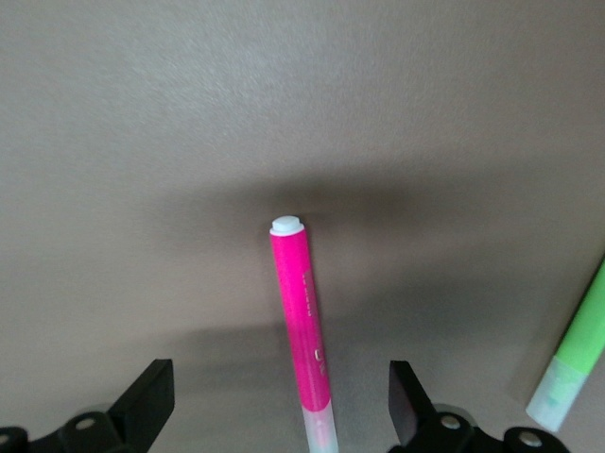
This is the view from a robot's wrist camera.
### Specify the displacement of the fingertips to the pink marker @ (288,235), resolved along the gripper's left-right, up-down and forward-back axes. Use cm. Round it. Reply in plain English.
0 cm to the right, 6 cm up and 1 cm back to reach the pink marker @ (288,235).

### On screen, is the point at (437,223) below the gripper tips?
No.

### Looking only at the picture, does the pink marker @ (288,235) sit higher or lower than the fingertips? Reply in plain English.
The pink marker @ (288,235) is higher in the picture.

